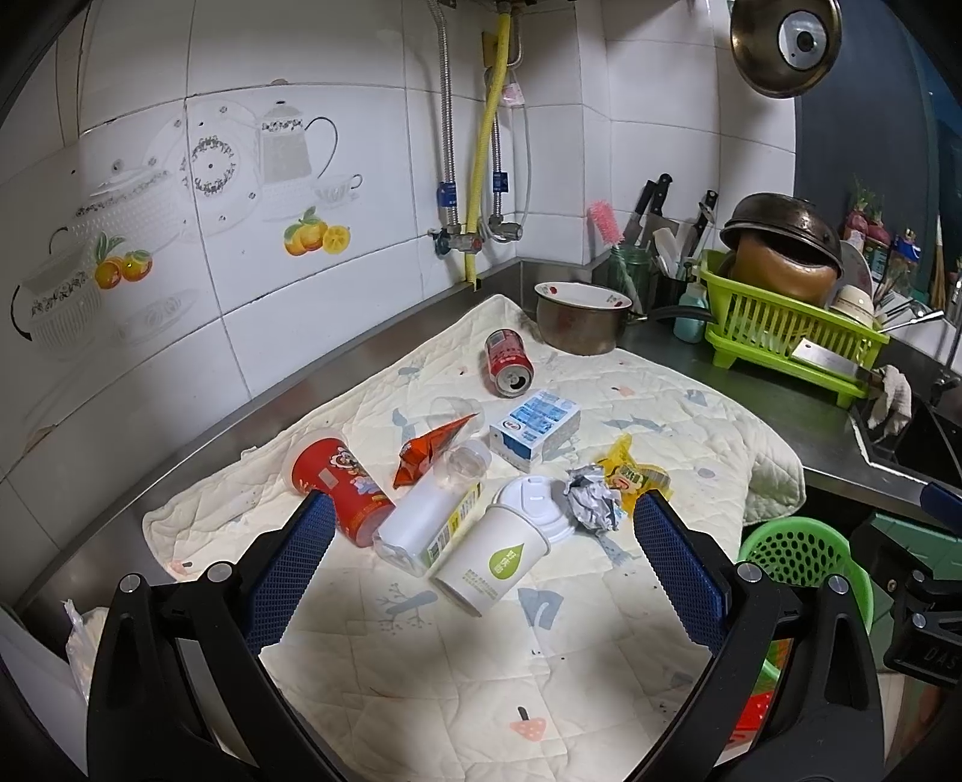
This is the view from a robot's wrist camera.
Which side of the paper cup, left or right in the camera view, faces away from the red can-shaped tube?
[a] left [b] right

[b] right

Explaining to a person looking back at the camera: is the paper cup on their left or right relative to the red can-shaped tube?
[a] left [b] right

[a] left

